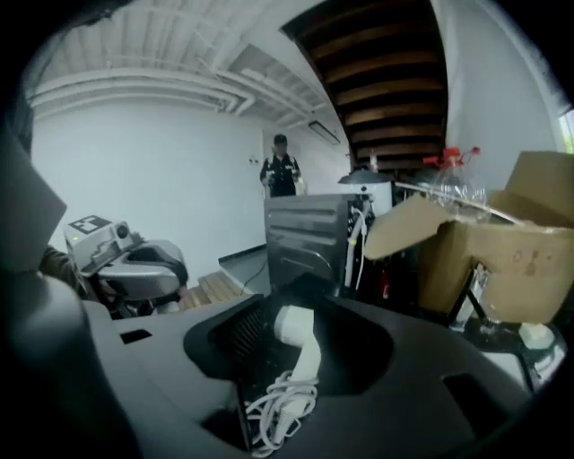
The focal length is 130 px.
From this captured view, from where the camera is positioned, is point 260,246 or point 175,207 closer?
point 175,207

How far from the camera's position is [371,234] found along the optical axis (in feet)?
1.554

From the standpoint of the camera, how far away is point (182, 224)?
4.368 ft

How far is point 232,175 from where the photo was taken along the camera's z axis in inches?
68.54

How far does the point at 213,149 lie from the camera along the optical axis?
4.924ft

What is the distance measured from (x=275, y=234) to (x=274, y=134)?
226.0 centimetres

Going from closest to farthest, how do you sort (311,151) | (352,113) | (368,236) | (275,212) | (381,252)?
(381,252)
(368,236)
(275,212)
(352,113)
(311,151)

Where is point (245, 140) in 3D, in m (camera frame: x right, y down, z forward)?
(-0.642, -1.355, 1.804)

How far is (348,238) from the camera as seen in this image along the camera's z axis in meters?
0.513

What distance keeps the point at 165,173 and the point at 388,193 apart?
2248mm

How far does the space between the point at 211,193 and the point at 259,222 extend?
2.772 ft

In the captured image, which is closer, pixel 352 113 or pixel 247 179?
pixel 352 113

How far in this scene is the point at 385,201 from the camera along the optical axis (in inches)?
39.77

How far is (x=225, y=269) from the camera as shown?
1535 mm

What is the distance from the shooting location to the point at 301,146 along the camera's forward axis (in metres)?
2.688

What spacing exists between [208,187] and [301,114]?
1.893 m

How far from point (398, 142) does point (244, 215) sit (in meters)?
2.387

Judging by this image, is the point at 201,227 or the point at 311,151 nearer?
the point at 201,227

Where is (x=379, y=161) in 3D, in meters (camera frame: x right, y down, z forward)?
(1.399, -1.023, 1.704)

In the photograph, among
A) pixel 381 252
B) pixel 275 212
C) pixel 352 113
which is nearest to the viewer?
pixel 381 252

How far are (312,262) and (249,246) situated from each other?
153.7 cm

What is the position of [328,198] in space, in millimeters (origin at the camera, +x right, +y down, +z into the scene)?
(166, -123, 526)

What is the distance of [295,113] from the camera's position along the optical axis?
1886mm
